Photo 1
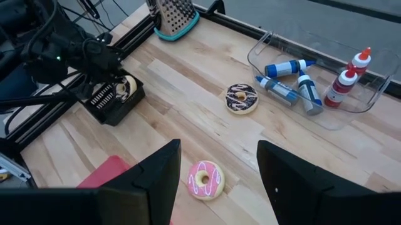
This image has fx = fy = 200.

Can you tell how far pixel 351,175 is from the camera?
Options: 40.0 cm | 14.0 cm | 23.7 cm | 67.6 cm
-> 40.0 cm
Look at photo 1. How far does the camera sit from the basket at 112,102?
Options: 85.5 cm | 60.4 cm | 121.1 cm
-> 60.4 cm
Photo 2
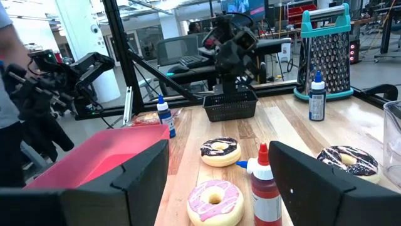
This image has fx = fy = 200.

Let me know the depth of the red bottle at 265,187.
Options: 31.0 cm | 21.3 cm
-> 21.3 cm
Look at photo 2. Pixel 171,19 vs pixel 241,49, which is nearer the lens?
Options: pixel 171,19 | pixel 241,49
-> pixel 241,49
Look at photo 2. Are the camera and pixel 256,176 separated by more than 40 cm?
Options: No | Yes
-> No
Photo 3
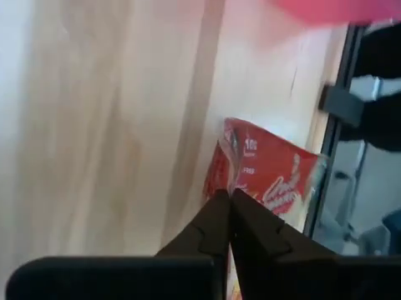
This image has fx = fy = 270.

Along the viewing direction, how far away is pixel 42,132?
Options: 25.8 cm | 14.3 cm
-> 14.3 cm
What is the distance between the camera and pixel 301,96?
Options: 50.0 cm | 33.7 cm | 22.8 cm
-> 22.8 cm
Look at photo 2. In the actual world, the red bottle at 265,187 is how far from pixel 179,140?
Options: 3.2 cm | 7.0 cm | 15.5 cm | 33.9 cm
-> 33.9 cm
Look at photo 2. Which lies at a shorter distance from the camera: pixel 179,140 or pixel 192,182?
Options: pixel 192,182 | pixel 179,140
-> pixel 192,182
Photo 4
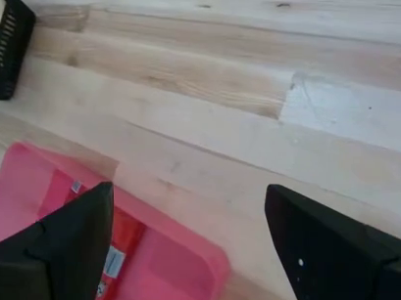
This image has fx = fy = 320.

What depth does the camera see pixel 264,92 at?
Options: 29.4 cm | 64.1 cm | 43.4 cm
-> 29.4 cm
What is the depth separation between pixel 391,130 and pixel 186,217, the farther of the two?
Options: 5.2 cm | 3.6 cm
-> 5.2 cm
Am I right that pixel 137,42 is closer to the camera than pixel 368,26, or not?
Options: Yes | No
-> No
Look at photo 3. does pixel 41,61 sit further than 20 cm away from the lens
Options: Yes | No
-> No
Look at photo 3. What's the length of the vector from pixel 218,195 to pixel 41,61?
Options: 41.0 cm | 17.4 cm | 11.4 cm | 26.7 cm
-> 11.4 cm
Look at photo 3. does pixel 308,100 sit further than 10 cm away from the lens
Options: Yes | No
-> Yes
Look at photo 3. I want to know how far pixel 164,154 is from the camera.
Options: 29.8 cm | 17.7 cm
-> 17.7 cm
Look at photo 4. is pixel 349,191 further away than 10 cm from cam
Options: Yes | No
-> Yes
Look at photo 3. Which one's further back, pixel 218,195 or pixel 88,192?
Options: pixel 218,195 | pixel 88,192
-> pixel 88,192
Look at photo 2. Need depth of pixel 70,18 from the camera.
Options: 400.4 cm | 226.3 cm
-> 226.3 cm
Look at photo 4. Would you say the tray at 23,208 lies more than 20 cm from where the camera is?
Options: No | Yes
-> Yes
